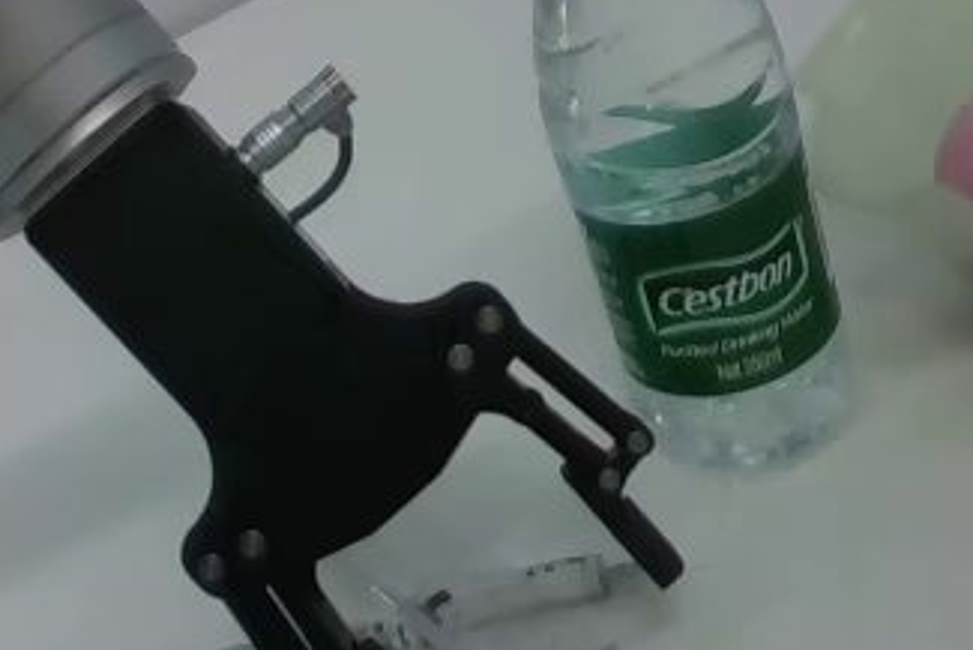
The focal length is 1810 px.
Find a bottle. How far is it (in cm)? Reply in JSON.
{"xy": [684, 154], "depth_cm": 42.1}
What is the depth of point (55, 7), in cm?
34.8
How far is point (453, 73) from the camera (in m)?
0.73
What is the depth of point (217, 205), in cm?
36.4
